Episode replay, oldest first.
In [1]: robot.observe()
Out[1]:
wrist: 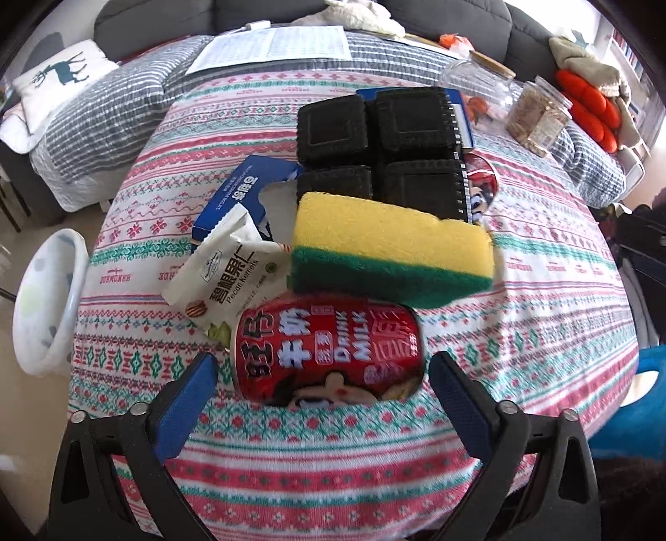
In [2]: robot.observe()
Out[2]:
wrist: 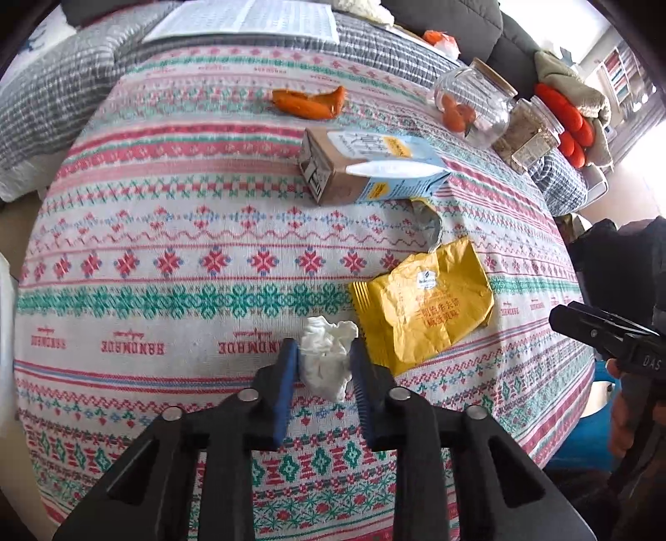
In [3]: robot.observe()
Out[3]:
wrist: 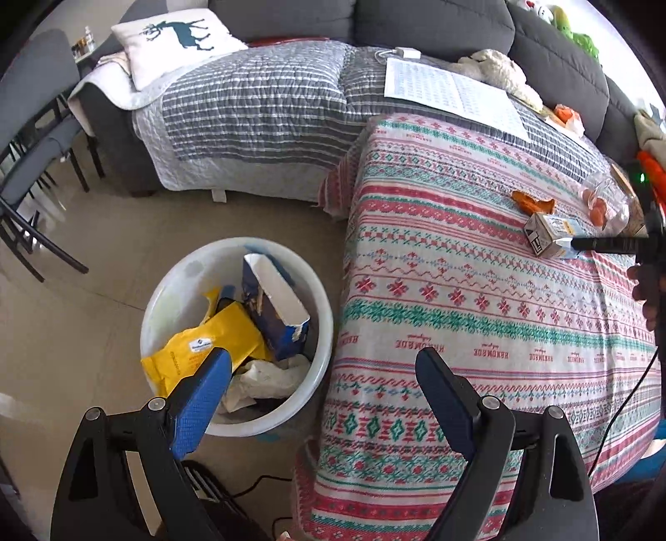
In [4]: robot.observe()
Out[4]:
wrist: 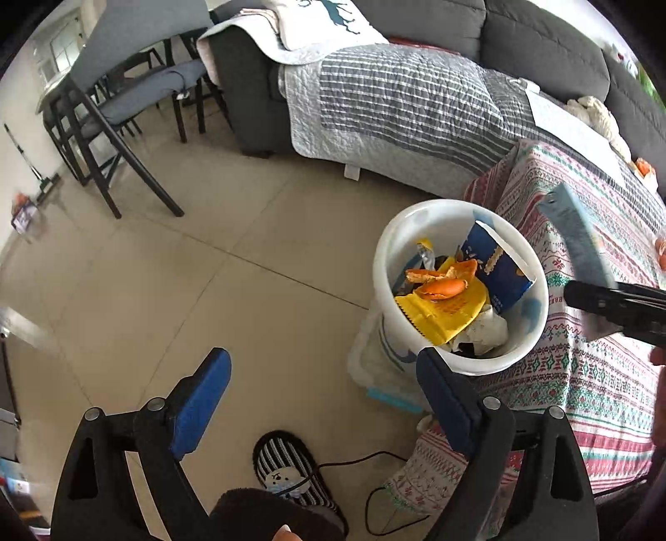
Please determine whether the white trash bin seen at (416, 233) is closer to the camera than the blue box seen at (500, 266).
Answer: Nope.
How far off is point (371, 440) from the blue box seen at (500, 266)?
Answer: About 14.4 inches.
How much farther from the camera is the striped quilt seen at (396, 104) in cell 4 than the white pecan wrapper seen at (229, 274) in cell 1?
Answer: 12.1 inches.
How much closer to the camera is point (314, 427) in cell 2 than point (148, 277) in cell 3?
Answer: 17.8 inches.
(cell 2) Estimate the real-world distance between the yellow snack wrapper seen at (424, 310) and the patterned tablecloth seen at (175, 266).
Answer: About 6.0 inches.
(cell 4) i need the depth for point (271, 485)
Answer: About 12.4 inches.
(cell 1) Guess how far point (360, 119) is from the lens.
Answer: About 5.2 inches.
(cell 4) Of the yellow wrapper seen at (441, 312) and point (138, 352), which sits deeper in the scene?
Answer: Point (138, 352).
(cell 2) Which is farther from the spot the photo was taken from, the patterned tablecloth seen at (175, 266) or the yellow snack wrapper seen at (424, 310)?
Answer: The yellow snack wrapper.
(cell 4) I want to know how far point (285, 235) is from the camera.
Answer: About 25.0 inches.
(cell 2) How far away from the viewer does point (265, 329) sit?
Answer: About 5.2 inches.
